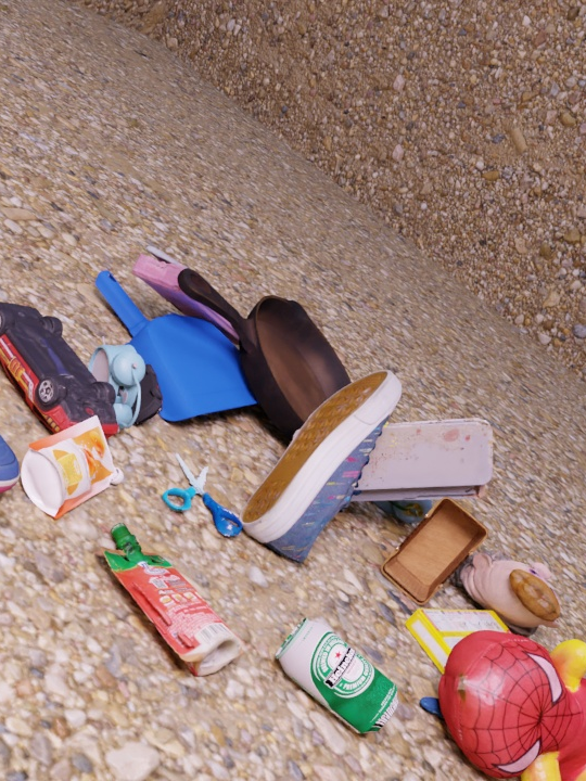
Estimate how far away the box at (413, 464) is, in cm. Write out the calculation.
Endpoints: (361, 470), (492, 466)
Actual size ≈ 14.9 cm
Size in pixels = √((492 - 361)² + (470 - 466)²) = 131 px
Focal length ≈ 1000 px
Distance = focal length × actual size / size in pixels = 1000 × 14.9 / 131 = 113.7 cm
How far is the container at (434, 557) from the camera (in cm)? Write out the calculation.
Endpoints: (468, 512), (399, 587)
Actual size ≈ 11.4 cm
Size in pixels = √((468 - 399)² + (587 - 512)²) = 102 px
Distance = focal length × actual size / size in pixels = 1000 × 11.4 / 102 = 111.8 cm
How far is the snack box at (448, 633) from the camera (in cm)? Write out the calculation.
Endpoints: (422, 649), (492, 611)
Actual size ≈ 8.6 cm
Size in pixels = √((492 - 422)² + (649 - 611)²) = 80 px
Distance = focal length × actual size / size in pixels = 1000 × 8.6 / 80 = 107.5 cm
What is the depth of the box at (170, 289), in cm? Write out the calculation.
Endpoints: (138, 257), (239, 340)
Actual size ≈ 17.1 cm
Size in pixels = √((239 - 138)² + (340 - 257)²) = 131 px
Distance = focal length × actual size / size in pixels = 1000 × 17.1 / 131 = 130.5 cm
